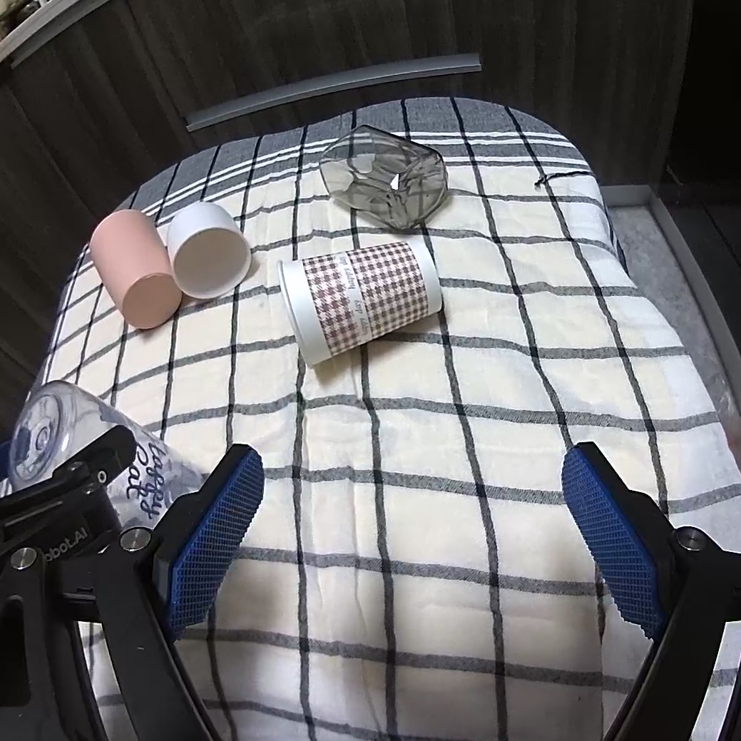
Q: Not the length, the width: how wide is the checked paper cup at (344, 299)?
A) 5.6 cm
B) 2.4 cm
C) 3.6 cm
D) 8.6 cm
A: A) 5.6 cm
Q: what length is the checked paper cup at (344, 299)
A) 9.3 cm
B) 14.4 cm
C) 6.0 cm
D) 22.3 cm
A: A) 9.3 cm
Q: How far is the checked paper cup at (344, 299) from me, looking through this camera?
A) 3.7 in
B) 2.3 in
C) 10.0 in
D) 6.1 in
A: C) 10.0 in
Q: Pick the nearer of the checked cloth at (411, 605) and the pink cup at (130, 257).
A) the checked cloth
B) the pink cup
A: A) the checked cloth
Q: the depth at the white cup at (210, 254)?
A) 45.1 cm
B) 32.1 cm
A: B) 32.1 cm
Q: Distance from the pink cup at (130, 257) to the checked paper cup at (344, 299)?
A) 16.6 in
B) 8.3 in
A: B) 8.3 in
